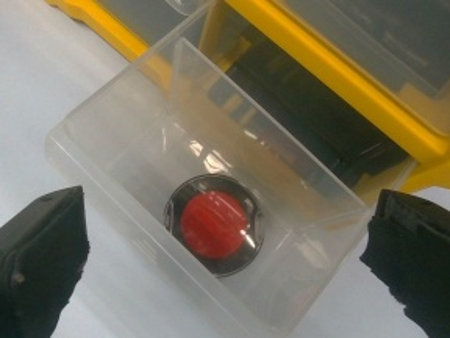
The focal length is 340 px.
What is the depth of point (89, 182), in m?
0.13
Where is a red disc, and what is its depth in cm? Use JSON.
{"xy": [213, 221], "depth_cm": 20.0}
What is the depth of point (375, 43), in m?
0.13
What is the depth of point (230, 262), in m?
0.20
